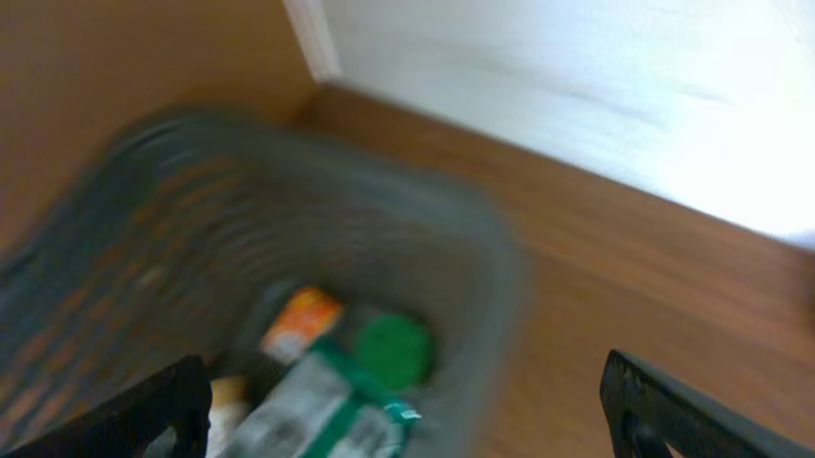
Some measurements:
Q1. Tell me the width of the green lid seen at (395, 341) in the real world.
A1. 7.0 cm

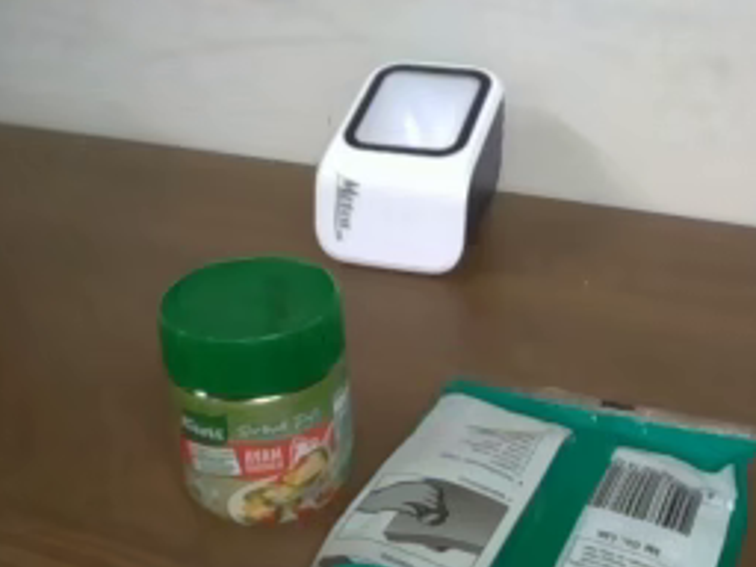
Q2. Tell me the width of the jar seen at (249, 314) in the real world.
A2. 6.2 cm

